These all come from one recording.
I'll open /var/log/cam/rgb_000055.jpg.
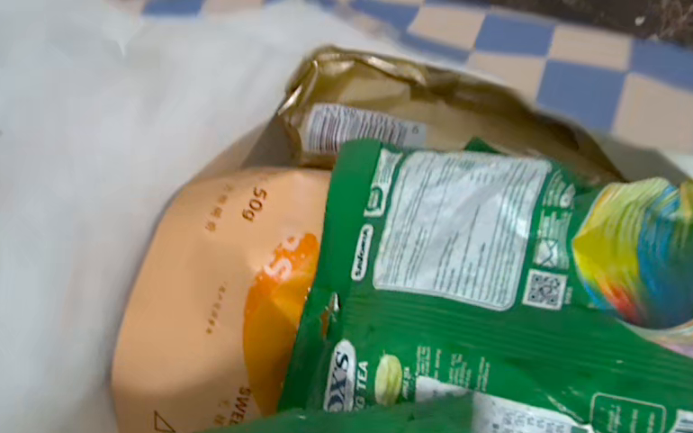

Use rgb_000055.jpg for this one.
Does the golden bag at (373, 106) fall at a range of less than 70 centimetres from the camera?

Yes

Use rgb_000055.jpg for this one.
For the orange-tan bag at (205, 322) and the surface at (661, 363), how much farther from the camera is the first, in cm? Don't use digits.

Six centimetres

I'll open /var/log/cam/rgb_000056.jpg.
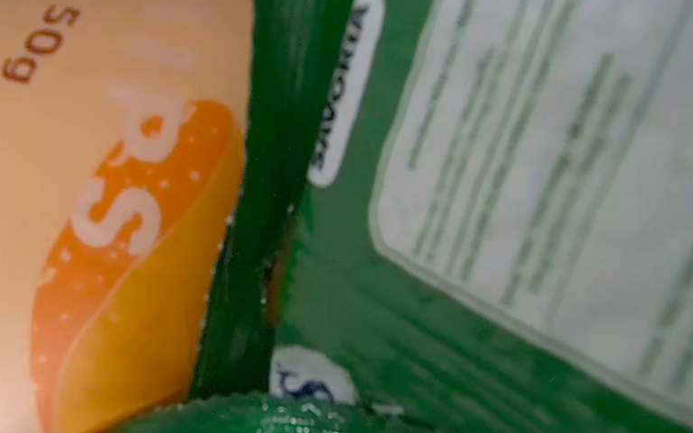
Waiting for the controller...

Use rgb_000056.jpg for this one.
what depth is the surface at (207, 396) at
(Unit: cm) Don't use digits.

Eight centimetres

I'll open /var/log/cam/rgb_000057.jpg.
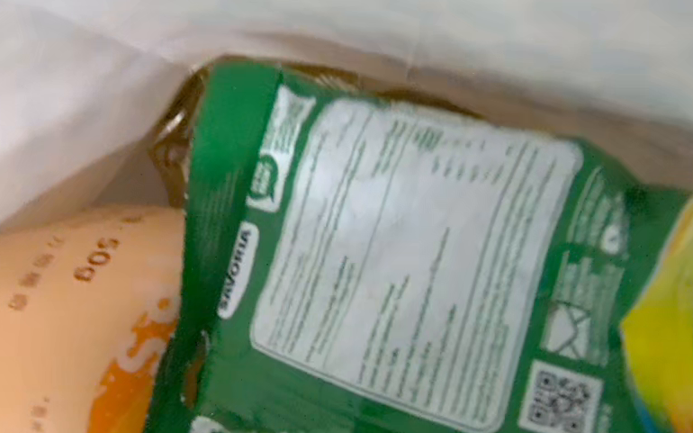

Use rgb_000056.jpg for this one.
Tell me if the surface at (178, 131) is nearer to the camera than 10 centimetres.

Yes

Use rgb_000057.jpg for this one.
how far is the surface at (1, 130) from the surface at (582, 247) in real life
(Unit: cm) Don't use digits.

Thirteen centimetres

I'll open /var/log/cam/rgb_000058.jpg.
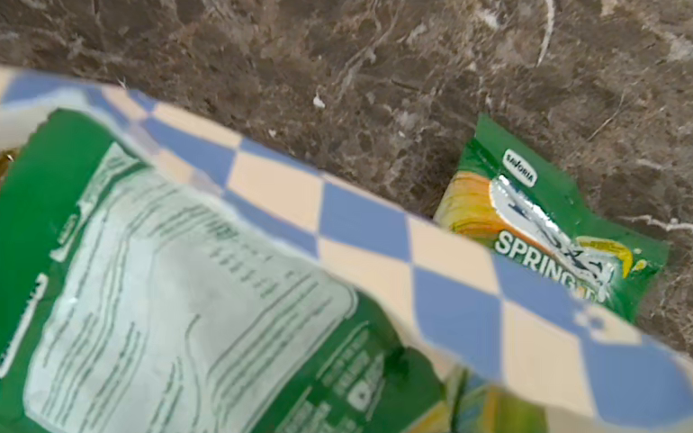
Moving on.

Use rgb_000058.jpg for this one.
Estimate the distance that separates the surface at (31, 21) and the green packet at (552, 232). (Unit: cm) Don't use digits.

Twenty-nine centimetres

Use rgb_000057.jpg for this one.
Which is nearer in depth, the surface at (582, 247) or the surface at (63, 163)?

The surface at (582, 247)

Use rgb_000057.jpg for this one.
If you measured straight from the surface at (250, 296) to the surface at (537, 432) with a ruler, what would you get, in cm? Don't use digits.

Seven centimetres

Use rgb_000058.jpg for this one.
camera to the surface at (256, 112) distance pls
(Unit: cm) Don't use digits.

Thirty-three centimetres

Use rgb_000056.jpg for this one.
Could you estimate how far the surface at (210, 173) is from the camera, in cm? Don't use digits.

Eight centimetres

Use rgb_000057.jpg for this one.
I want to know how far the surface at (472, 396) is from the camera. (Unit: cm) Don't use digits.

Twelve centimetres

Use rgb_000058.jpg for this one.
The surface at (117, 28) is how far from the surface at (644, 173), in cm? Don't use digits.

Thirty-one centimetres

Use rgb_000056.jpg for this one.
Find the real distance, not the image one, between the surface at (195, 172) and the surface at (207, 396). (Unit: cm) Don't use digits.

Three centimetres

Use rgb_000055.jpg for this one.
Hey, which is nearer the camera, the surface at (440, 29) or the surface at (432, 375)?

The surface at (440, 29)

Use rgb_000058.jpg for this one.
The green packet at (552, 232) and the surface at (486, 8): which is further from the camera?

The surface at (486, 8)

